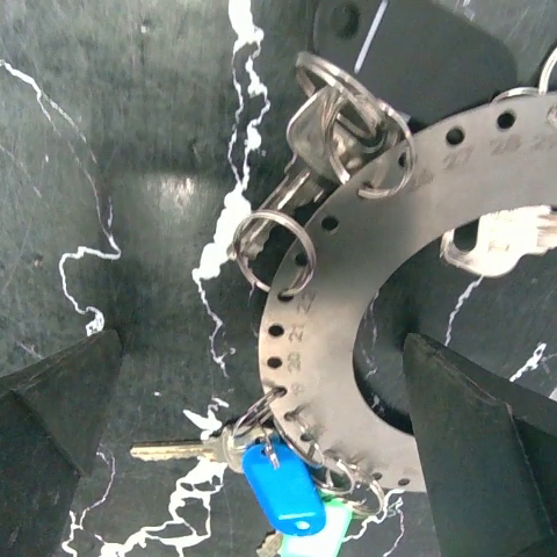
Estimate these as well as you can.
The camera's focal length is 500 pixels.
A bar sliding in from the right side of the image would reach which one last, the green key at (x=335, y=525) or the black tag at (x=432, y=64)? The green key
If the black tag at (x=432, y=64) were moved slightly leftward in the frame, would it get farther from the blue key at (x=284, y=490) in the image? No
If a fog effect that thickens with distance were added to this image, which of the green key at (x=335, y=525) or the black tag at (x=432, y=64) would stay more clearly visible? The black tag
Suppose you tipped the photo onto its side so its top edge faced right. Which of the green key at (x=335, y=525) or the black tag at (x=432, y=64) would sit nearer the right edge? The black tag
